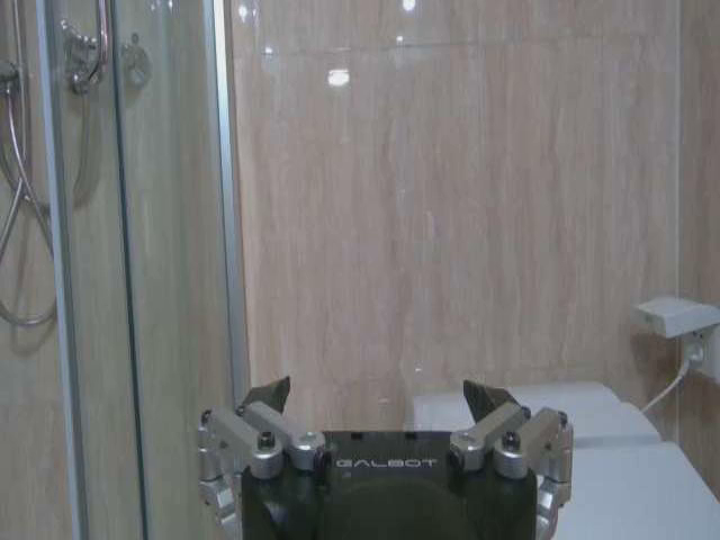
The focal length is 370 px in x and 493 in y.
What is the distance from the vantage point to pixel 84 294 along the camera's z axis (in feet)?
1.435

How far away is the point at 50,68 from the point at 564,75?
96.4cm

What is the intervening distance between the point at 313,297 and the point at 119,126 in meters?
0.473

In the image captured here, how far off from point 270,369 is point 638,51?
1040 millimetres

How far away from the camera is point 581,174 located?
2.814ft

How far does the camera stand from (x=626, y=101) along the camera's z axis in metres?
0.851

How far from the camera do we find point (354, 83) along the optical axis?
34.94 inches

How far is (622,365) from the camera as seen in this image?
0.842 meters

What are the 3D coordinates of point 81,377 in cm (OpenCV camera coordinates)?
(-34.0, 9.4, 43.6)

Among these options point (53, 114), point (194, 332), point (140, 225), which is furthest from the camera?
point (194, 332)

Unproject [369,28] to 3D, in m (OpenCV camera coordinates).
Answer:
(0.014, -0.449, 0.886)

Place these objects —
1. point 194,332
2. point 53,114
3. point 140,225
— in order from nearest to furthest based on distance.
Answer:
point 53,114
point 140,225
point 194,332

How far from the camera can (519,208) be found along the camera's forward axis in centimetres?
86.8

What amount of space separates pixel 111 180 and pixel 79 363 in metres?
0.179

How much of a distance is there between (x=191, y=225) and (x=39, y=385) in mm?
535

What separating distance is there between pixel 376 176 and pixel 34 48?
2.662 feet

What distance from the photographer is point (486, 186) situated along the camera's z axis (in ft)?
2.861

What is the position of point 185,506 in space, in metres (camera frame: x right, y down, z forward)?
(-0.352, 0.344, 0.711)

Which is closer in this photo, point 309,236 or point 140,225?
point 140,225

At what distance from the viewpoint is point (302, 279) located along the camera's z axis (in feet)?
2.863

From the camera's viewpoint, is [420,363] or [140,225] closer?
[140,225]

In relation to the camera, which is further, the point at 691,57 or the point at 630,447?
the point at 691,57

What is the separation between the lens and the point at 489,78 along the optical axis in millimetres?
870
